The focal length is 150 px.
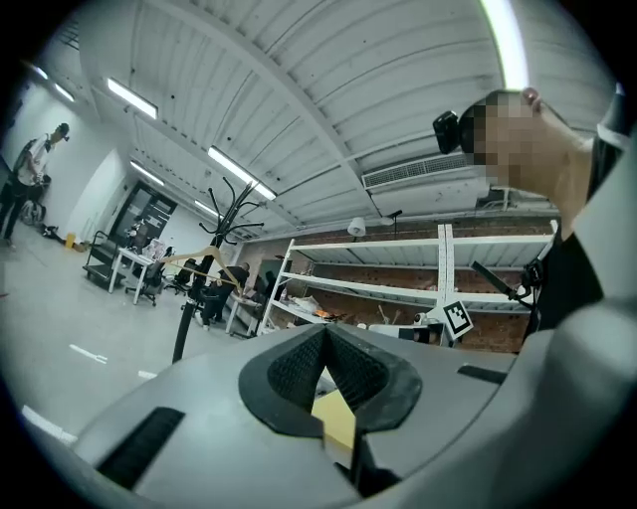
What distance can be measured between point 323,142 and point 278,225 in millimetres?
3160

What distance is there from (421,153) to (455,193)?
0.573 meters

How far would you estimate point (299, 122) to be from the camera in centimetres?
139.1

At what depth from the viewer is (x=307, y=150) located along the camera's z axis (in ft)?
5.717

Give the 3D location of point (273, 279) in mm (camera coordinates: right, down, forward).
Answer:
(-855, 496, 2668)

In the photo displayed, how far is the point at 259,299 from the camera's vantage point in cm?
306.8

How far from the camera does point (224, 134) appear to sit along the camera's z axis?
1661mm

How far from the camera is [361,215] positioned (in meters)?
2.729

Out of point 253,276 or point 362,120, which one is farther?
point 253,276

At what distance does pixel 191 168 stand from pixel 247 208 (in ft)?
5.577

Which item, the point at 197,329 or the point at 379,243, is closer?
the point at 379,243

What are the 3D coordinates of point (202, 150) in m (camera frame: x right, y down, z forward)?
(-2.102, -1.843, 1.972)

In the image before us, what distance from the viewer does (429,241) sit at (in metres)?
1.083

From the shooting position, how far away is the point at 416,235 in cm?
178.3

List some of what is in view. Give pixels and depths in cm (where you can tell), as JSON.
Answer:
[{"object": "hanger", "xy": [188, 258]}, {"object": "rack", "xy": [186, 320], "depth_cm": 57.4}]

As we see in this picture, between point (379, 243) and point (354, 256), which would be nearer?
point (379, 243)

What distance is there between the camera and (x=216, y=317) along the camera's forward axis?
9.348 feet

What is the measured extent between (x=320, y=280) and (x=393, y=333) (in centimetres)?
143.0
